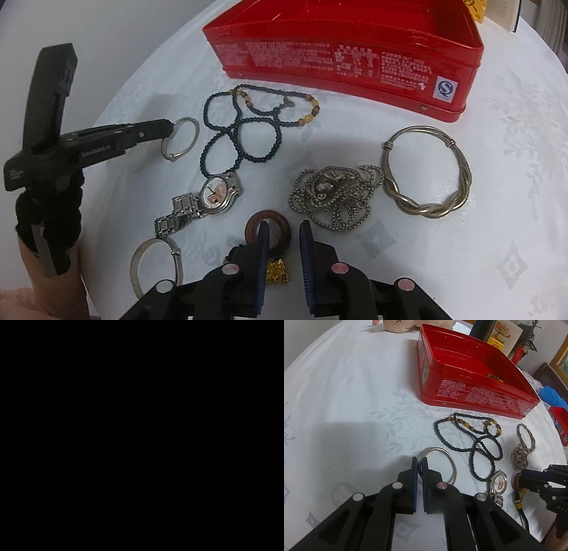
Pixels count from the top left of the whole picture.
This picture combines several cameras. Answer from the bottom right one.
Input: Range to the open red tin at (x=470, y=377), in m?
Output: Roughly 0.136 m.
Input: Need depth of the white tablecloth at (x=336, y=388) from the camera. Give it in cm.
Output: Roughly 15.6 cm.
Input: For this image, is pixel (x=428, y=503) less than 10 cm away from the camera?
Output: Yes.
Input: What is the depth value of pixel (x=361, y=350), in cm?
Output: Roughly 21.8 cm.
